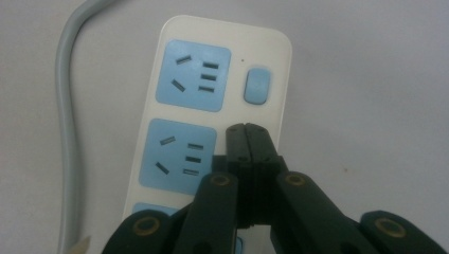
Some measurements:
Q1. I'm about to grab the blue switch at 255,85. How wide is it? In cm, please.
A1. 1.2 centimeters

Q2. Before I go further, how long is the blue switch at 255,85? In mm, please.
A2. 19 millimeters

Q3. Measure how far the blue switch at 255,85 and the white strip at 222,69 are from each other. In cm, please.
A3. 1.9 centimeters

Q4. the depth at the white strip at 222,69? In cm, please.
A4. 11.7 centimeters

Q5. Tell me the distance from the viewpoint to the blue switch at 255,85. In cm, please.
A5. 11.6 centimeters

